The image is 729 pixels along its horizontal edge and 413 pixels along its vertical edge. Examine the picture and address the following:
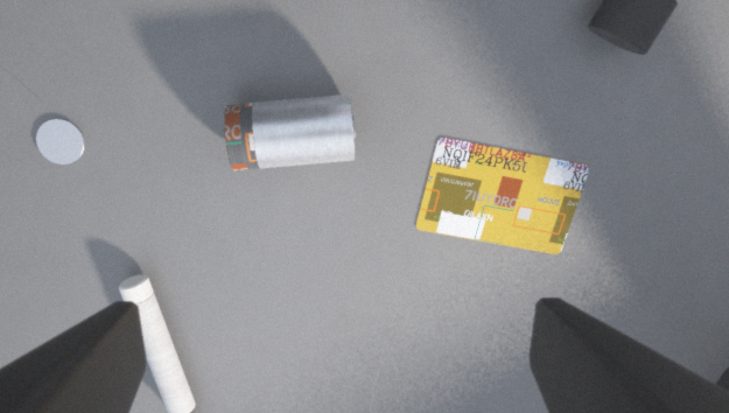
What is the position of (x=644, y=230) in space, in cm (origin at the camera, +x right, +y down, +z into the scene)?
(15.9, 1.3, 33.2)

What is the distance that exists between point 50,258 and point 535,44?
287 millimetres

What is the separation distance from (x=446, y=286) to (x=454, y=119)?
9.8 centimetres

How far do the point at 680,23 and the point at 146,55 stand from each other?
272 millimetres

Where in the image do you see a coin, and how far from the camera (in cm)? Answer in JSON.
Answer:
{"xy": [60, 141], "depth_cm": 28.6}

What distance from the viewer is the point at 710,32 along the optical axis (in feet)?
0.978

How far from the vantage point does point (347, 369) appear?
347 mm

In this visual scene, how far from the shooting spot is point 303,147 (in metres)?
0.267

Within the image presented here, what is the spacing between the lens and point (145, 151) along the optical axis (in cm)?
29.3

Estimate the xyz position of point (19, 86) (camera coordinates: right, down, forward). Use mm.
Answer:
(-177, -61, 277)

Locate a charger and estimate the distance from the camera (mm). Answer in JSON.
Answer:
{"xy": [636, 9], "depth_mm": 268}

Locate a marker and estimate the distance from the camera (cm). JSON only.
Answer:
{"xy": [161, 352], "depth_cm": 31.6}

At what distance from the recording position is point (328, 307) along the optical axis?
332 mm

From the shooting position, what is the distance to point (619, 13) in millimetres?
269

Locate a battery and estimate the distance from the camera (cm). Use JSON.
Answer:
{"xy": [289, 132], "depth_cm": 26.4}

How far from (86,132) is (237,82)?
84 millimetres

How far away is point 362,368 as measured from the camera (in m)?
0.348

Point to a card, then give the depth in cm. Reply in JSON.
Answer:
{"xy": [500, 196], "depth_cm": 31.7}

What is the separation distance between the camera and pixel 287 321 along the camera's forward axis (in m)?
0.333
